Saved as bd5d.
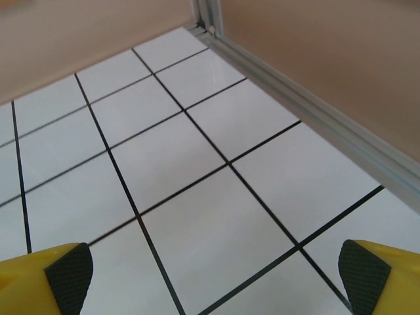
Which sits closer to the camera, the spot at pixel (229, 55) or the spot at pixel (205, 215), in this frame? The spot at pixel (205, 215) sits closer.
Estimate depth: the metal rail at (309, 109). That's 287 millimeters.
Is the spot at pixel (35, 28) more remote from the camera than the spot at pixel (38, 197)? yep
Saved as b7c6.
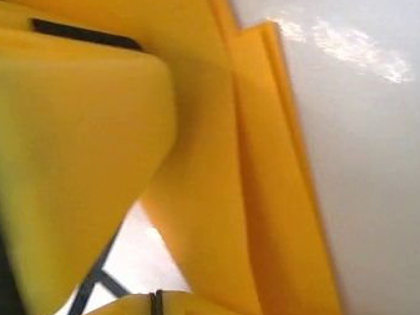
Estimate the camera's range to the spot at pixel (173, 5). It's 90 millimeters away.
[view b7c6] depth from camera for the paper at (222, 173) Approximately 92 millimeters.
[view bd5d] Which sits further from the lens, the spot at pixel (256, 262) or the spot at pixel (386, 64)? It's the spot at pixel (386, 64).
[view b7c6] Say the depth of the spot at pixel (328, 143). Close to 86 millimeters.
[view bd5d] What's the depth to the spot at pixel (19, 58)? Roughly 391 millimeters from the viewpoint.
